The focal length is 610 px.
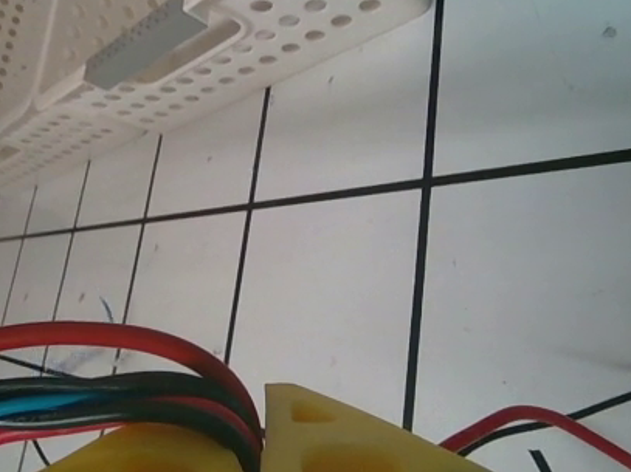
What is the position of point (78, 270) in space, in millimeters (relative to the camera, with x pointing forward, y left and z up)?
(413, 165, -24)

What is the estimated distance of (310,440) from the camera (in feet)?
0.244

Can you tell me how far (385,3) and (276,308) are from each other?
0.439 ft

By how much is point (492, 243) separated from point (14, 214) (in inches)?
18.36

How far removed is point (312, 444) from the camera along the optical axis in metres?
0.073

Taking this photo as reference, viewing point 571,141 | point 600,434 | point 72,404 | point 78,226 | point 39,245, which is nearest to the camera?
point 72,404

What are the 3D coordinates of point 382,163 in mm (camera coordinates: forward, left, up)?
(246, -26, 29)

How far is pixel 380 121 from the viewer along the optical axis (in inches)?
9.93

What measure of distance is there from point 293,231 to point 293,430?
198 millimetres

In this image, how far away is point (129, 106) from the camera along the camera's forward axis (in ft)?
1.060

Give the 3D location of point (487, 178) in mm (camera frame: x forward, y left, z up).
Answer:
(213, -58, 20)

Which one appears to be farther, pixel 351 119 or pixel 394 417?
pixel 351 119

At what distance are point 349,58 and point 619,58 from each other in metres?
0.115

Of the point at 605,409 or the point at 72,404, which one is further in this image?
the point at 605,409

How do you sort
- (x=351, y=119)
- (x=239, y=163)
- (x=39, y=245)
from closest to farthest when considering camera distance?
(x=351, y=119) < (x=239, y=163) < (x=39, y=245)

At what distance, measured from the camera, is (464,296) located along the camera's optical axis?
209 mm

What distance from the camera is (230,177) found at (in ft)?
1.033

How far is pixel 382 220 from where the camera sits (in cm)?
24.0

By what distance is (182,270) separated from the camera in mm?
325

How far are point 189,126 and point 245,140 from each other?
0.059 metres

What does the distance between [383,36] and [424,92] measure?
3.9cm

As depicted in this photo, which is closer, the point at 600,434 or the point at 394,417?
the point at 600,434

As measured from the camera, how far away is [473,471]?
0.228 feet
